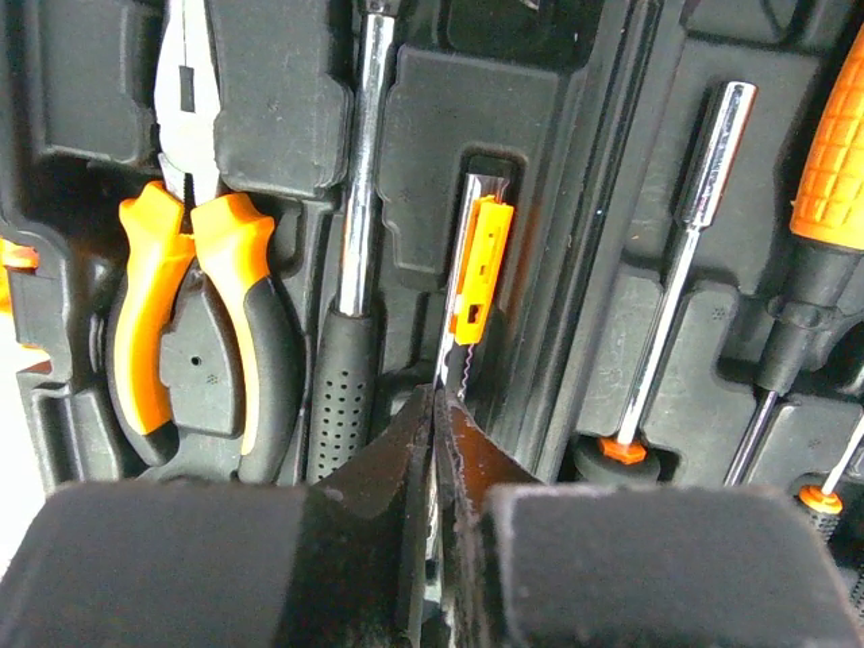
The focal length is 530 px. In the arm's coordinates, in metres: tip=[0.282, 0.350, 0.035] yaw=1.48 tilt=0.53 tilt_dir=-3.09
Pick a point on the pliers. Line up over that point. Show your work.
Pliers: at (184, 216)
Going straight down, the gripper lands at: (439, 372)
Error right in the image: about -0.067 m
Error up in the image: about 0.049 m
Image right, in the arm's axes = (cos(yaw), sin(yaw)) = (cos(1.48), sin(1.48)) = (0.091, 0.996)
Image up, in the arm's axes = (-sin(yaw), cos(yaw)) = (-0.996, 0.091)
Move = error right * image right + error up * image up = -0.067 * (0.091, 0.996) + 0.049 * (-0.996, 0.091) = (-0.055, -0.062) m
New position = tip + move = (0.282, 0.350) + (-0.055, -0.062) = (0.227, 0.288) m
Length of the move = sqrt((-0.055)^2 + (-0.062)^2) = 0.083 m
Lined up already (within 0.02 m)? 0.083 >= 0.02, so no
